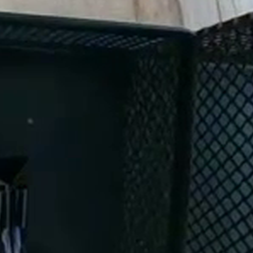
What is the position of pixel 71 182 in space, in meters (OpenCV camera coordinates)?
(-0.016, 0.016, 0.162)

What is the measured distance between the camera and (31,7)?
15.8 centimetres

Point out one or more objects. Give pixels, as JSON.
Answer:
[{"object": "tiny dark metal clip", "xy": [7, 214]}]

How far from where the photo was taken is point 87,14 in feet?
0.539

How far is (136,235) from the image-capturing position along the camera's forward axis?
0.164 m

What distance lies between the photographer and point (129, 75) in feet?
0.545

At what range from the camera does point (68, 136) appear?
0.162 meters

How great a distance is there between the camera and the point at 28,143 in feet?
0.516

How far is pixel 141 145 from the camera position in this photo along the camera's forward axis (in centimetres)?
16.3

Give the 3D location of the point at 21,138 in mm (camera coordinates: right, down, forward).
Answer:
(-30, 3, 157)

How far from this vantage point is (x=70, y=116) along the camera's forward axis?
0.162 meters
